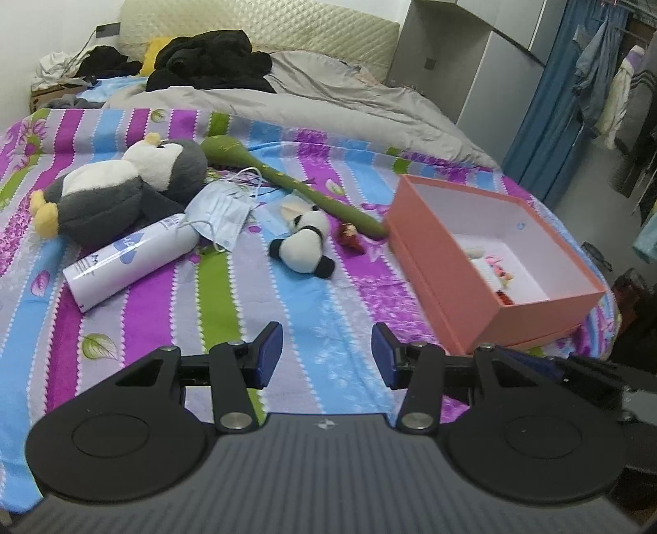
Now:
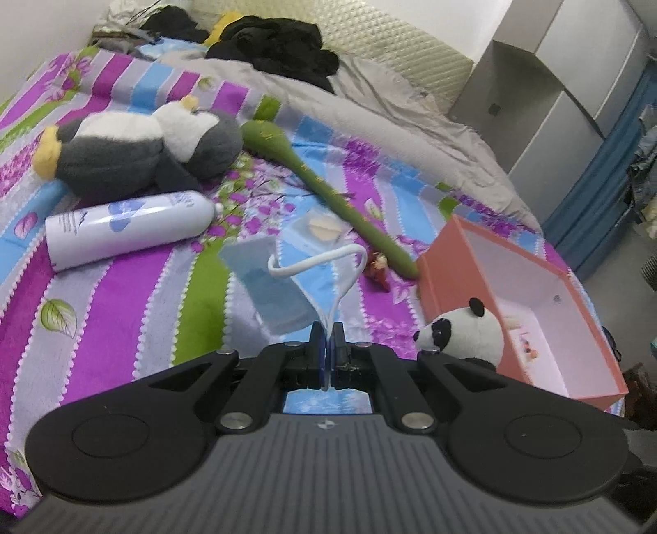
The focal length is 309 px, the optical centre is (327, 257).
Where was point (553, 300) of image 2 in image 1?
[518, 227]
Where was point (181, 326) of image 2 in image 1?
[203, 323]
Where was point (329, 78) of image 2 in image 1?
[265, 78]
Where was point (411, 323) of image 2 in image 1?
[390, 274]
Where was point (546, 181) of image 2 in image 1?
[496, 119]
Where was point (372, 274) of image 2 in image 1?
[346, 242]
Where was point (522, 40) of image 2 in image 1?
out of view
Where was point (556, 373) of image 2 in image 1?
[535, 287]
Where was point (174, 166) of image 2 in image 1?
[156, 196]
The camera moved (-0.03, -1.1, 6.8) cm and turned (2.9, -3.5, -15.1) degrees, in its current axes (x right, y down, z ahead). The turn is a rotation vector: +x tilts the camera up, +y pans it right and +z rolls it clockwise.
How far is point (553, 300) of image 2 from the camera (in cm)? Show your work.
Same point in image 1: (518, 227)
Lens distortion: too large to triangulate
Depth ~ 51.2 cm
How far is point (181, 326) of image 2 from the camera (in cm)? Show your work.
Same point in image 1: (203, 323)
Lens distortion: too large to triangulate
Depth ~ 26.6 cm
